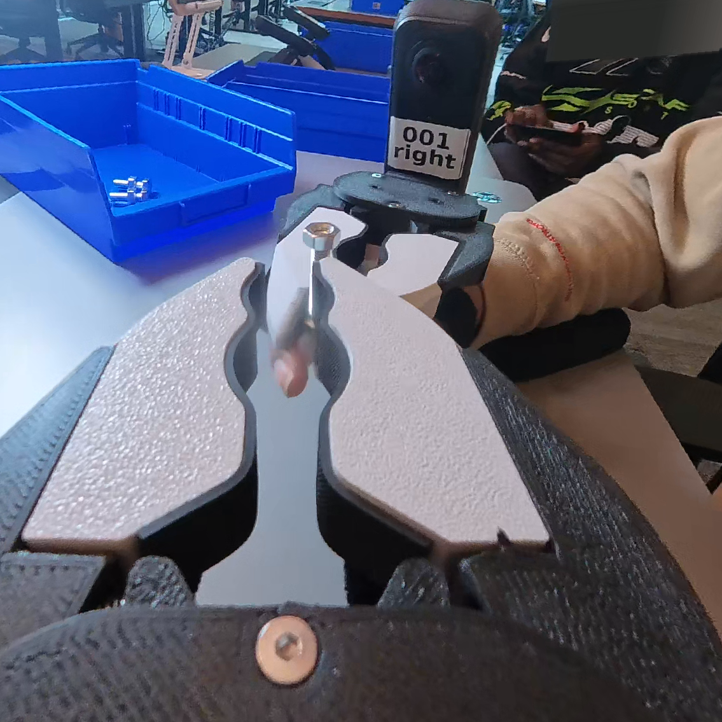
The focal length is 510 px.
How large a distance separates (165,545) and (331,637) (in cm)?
2.5

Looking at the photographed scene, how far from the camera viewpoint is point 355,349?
3.81 inches

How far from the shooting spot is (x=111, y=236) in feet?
1.23

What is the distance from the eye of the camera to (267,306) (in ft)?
0.56

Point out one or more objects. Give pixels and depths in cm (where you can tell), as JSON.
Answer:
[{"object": "blue bin", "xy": [49, 112]}, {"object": "nut", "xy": [320, 234], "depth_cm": 15.0}]

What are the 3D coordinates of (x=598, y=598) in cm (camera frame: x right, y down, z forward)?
(2.6, 2.6, 6.6)

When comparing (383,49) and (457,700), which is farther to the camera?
(383,49)

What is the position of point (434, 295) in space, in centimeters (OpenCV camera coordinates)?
(2.5, -2.6, 18.9)

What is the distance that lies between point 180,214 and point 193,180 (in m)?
0.17

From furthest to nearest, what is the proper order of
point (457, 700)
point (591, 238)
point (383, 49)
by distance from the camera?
point (383, 49), point (591, 238), point (457, 700)

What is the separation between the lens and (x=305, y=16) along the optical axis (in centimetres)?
116.8

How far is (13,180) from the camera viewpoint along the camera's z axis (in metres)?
0.46

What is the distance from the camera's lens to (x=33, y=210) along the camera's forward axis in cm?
44.1

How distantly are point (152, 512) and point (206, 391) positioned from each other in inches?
0.90

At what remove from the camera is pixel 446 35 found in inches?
8.18

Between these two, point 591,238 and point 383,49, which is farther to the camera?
point 383,49

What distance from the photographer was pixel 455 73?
8.65 inches

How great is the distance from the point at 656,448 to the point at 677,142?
22.5 cm
